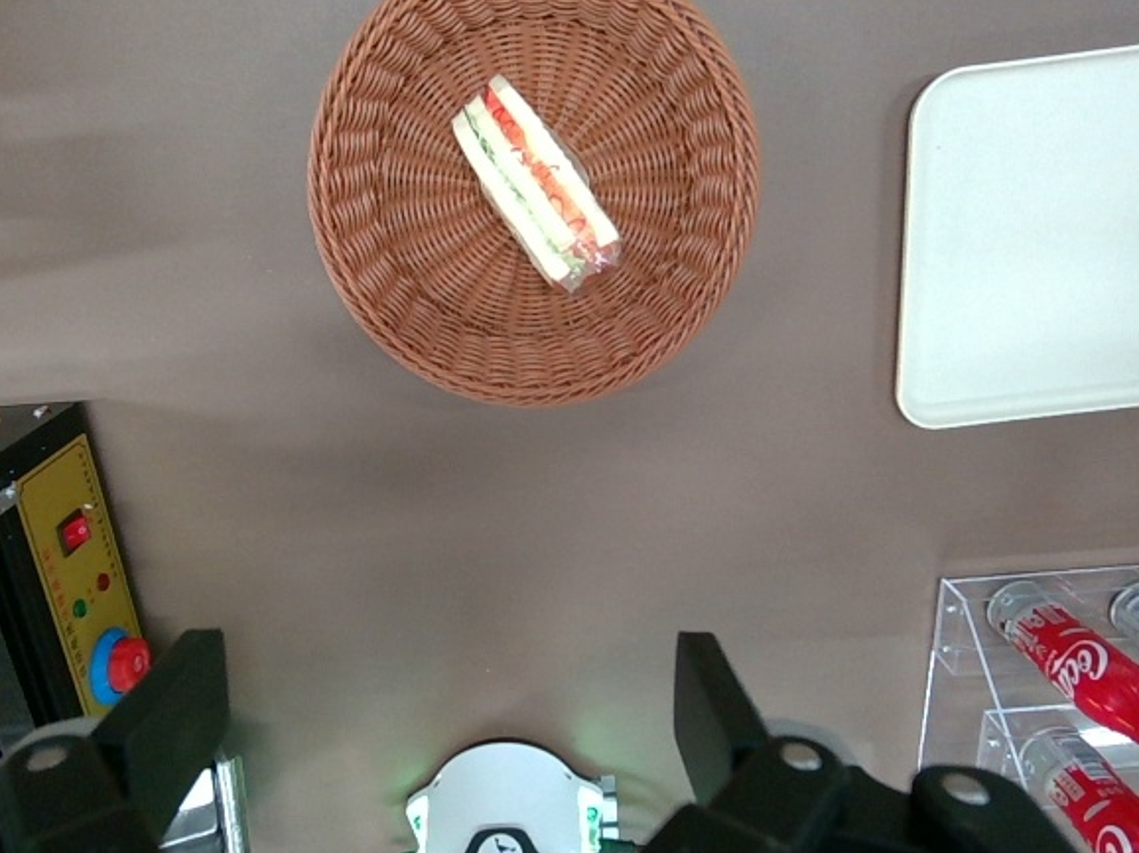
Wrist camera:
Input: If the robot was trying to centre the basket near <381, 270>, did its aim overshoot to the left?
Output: No
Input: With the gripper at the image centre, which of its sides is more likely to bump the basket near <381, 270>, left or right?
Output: Left
